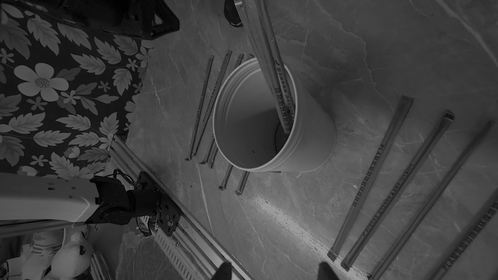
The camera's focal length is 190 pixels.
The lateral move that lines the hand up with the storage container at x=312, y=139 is 4.6cm to the right.
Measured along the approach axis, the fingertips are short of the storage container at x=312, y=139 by 13.6cm.
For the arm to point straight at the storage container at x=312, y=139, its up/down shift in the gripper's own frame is 1.6cm up.
